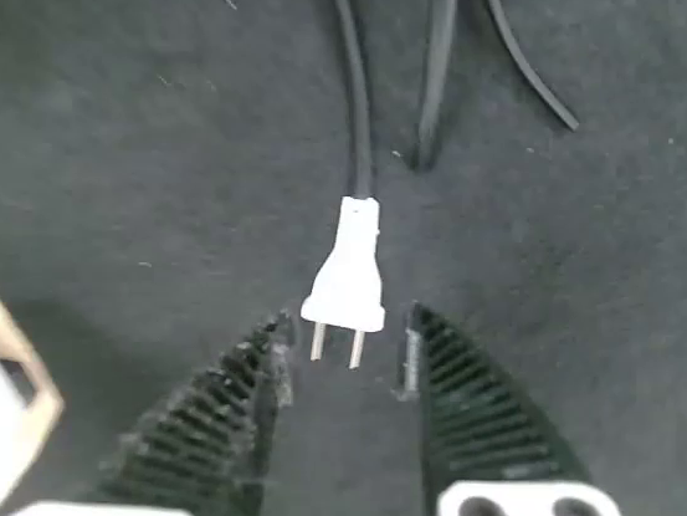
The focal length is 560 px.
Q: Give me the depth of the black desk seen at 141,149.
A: approx. 15.6 cm
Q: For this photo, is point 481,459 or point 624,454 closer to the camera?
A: point 481,459
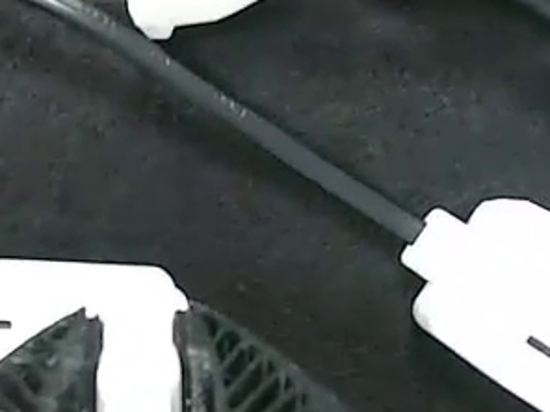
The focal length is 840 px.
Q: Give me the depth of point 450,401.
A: approx. 16.0 cm
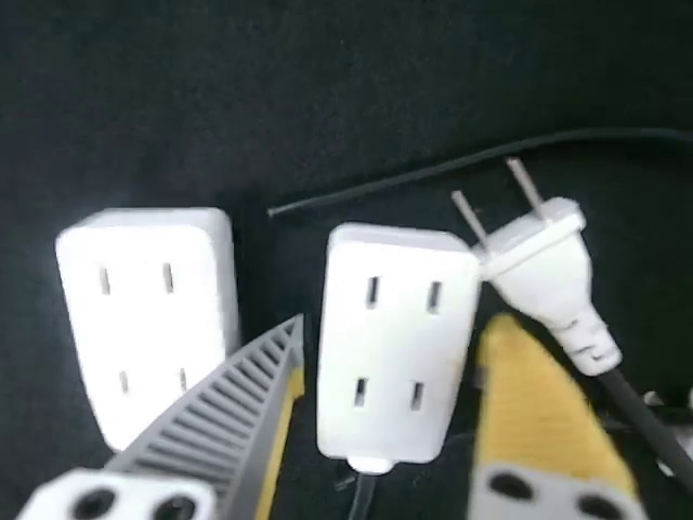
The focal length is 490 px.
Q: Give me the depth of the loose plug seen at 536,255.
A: approx. 10.1 cm
